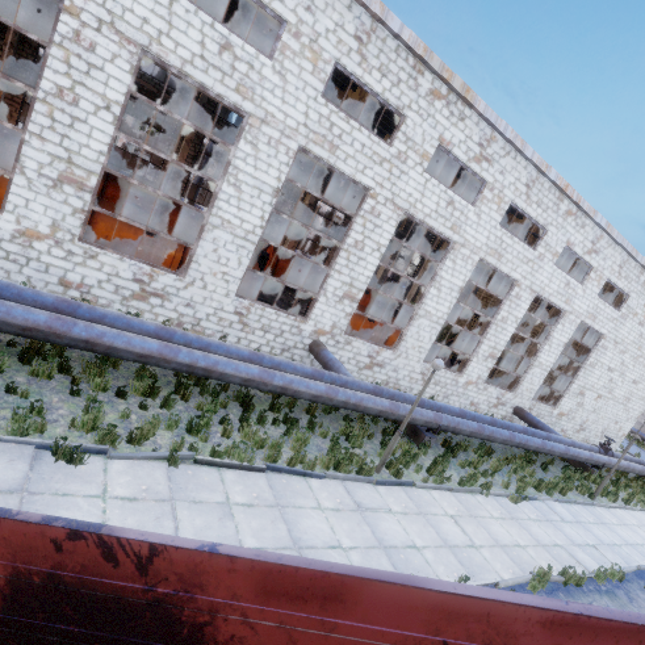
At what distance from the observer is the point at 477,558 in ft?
29.9

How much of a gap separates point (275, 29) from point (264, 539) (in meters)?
16.8

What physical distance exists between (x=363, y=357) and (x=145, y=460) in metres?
10.7

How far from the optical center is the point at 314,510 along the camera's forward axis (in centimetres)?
830

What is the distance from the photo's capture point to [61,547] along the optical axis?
2.08 meters

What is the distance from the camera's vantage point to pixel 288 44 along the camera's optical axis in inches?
475

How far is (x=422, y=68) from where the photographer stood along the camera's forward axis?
44.9 feet

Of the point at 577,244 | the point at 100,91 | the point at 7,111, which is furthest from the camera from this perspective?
the point at 7,111

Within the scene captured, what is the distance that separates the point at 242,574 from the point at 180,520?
5.38m

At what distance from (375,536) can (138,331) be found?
690cm

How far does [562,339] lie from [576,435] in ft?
29.1

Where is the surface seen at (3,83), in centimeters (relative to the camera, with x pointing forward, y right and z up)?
(2369, -1643, 1231)

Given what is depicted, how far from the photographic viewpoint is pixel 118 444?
7569 mm

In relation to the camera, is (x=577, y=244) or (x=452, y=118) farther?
(x=577, y=244)

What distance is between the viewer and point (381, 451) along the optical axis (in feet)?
38.7

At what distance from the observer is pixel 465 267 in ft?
57.3

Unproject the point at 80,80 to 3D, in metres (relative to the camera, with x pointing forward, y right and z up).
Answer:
(10.73, -5.69, 5.70)

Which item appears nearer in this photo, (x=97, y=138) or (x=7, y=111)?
(x=97, y=138)

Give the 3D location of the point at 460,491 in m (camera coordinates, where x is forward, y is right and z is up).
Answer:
(11.93, 4.11, -5.03)

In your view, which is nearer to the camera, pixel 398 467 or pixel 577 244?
pixel 398 467

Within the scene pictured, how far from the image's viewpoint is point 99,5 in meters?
10.4

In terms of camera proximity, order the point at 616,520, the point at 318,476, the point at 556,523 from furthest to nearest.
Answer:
the point at 616,520, the point at 556,523, the point at 318,476

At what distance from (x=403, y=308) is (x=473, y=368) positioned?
65.7 ft
